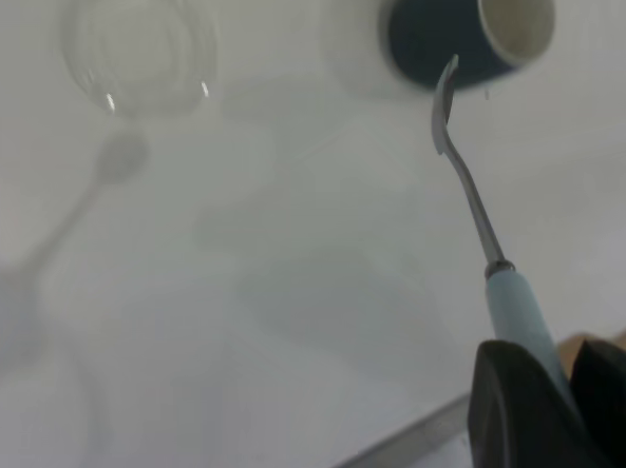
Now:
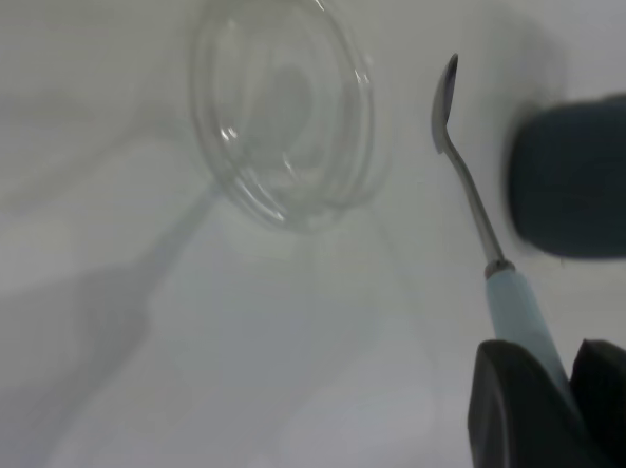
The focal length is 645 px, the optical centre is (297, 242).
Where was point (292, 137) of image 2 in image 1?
[150, 70]
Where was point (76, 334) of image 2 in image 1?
[33, 207]
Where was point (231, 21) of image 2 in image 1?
[83, 15]
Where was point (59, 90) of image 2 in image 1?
out of view
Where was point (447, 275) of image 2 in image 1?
[323, 131]
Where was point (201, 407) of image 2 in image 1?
[125, 238]
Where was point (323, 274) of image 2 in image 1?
[200, 150]
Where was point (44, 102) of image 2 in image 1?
out of view
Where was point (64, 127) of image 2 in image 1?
out of view
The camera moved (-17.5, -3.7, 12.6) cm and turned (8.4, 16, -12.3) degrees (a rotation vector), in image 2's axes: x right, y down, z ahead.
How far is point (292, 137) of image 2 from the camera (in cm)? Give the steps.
Match in image 1: (150, 70)
Lens distortion: small
Without the rotation = (150, 70) rotated by (-8.4, -16, 12.3) degrees = (-13, 107)
Shift in x = -13 − 292 = -305 px
Pixels from centre = -13 − 297 = -310 px
Depth = (focal length × move right − pixels from centre × move ahead) ÷ shift = (645 × (-17.5) − (-310) × 12.6) ÷ (-305) = (-11287.5 − (-3906)) ÷ (-305) = -7381.5 ÷ (-305) = 24.2 cm
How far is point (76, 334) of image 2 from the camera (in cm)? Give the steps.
Match in image 1: (33, 207)
Lens distortion: small
Without the rotation = (33, 207) rotated by (-8.4, -16, 12.3) degrees = (-202, 217)
Shift in x = -202 − 76 = -278 px
Pixels from centre = -202 − 297 = -499 px
Depth = (focal length × move right − pixels from centre × move ahead) ÷ shift = (645 × (-17.5) − (-499) × 12.6) ÷ (-278) = (-11287.5 − (-6287.4)) ÷ (-278) = -5000.1 ÷ (-278) = 18.0 cm
